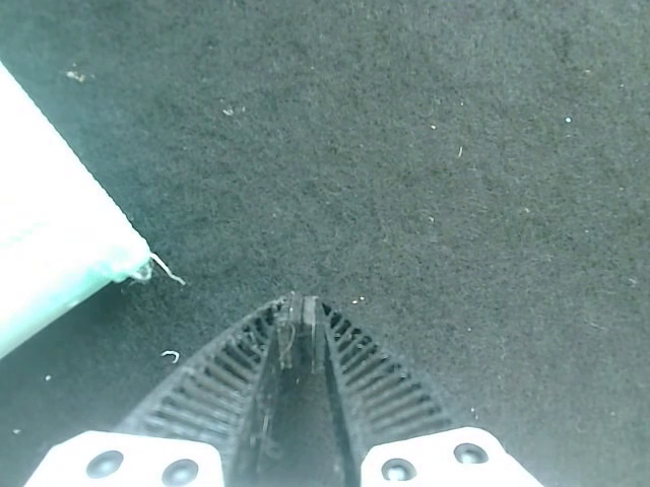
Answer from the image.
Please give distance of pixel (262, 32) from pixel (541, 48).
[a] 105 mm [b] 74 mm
a
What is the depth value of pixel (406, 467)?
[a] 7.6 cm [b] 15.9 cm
a
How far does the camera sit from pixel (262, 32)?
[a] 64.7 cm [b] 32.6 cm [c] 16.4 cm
c
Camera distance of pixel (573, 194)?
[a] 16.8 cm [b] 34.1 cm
a
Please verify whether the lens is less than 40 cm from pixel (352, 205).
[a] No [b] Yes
b
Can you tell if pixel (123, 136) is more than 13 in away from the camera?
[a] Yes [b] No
b
